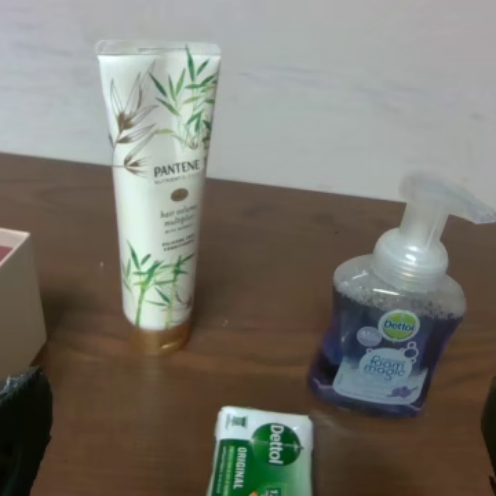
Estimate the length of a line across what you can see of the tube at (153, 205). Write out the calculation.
Physical size ≈ 20.7 cm
Endpoints: (150, 353), (158, 42)
Size in the image = √((158 - 150)² + (353 - 42)²) = 311 px
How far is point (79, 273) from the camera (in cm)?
39.8
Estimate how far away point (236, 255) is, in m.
0.457
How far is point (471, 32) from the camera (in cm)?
49.8
